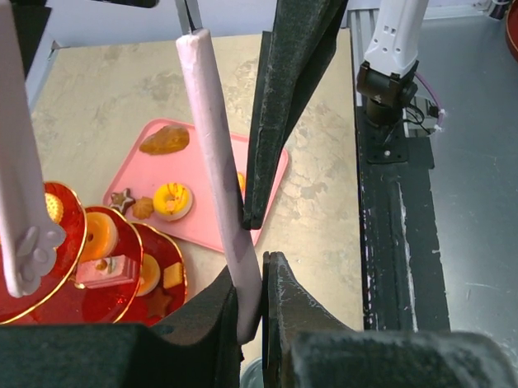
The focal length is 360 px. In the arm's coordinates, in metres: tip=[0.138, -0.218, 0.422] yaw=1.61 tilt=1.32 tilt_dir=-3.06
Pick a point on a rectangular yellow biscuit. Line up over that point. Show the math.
Rectangular yellow biscuit: pixel (171, 276)
Going straight down, the gripper lands at: (259, 260)
Error right in the image: about -0.215 m
Error up in the image: about 0.106 m, ignoring height (the point only appears below the landing spot because of the viewpoint)
Image right, in the arm's axes = (cos(yaw), sin(yaw)) = (cos(1.61), sin(1.61)) = (-0.039, 0.999)
Image up, in the arm's axes = (-sin(yaw), cos(yaw)) = (-0.999, -0.039)
Move = error right * image right + error up * image up = -0.215 * (-0.039, 0.999) + 0.106 * (-0.999, -0.039) = (-0.098, -0.219) m
Goal = tip + move = (0.138, -0.218) + (-0.098, -0.219) = (0.040, -0.437) m
Length of the move = sqrt((-0.098)^2 + (-0.219)^2) = 0.240 m
Lined up before moving (within 0.02 m)? 0.240 >= 0.02, so no
